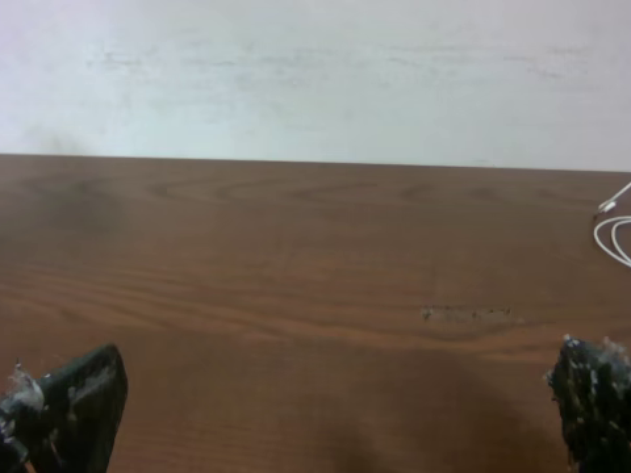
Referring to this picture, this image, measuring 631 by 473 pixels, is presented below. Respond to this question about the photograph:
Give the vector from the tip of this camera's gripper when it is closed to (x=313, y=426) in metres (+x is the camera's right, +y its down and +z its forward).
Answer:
(-0.004, 0.085, 0.173)

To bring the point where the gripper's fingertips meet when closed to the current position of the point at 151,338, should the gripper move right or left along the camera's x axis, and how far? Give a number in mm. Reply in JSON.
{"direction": "left", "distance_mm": 133}

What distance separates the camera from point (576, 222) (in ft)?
1.473

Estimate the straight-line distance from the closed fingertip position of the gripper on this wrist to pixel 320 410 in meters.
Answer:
0.199

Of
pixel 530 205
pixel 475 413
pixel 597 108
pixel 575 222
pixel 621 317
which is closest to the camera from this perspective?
pixel 475 413

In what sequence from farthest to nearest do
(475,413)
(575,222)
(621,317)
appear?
(575,222)
(621,317)
(475,413)

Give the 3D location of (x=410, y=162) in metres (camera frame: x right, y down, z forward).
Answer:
(0.136, -0.106, 0.603)

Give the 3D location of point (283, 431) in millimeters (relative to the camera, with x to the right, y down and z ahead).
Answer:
(-20, 122, 267)

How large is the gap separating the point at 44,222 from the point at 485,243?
50.2 cm

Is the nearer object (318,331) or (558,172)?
(318,331)

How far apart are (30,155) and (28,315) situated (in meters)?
0.451

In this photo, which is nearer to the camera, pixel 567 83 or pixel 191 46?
pixel 567 83

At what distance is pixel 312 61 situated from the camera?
1.822 ft

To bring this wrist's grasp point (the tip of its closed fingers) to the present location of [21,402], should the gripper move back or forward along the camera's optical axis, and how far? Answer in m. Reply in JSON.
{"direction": "back", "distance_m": 0.024}

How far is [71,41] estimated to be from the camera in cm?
59.9

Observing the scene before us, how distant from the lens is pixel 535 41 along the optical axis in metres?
0.498

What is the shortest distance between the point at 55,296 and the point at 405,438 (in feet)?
1.081

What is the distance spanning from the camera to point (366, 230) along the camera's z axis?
46.0cm

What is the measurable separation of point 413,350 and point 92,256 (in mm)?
336

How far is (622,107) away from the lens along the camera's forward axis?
0.516 m

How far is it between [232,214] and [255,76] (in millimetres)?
205

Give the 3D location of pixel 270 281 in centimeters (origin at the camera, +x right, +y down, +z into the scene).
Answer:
(-4.1, 4.2, 39.6)

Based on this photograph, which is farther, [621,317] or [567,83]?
[567,83]

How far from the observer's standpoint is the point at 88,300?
38.7cm

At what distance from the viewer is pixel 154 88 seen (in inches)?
24.14

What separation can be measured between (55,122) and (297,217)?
1.479ft

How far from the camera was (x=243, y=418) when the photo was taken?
27.6cm
